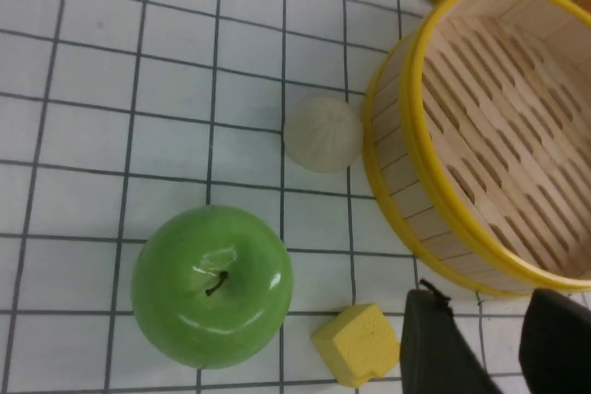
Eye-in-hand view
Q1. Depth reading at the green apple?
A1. 22.0 cm.

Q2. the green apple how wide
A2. 7.5 cm.

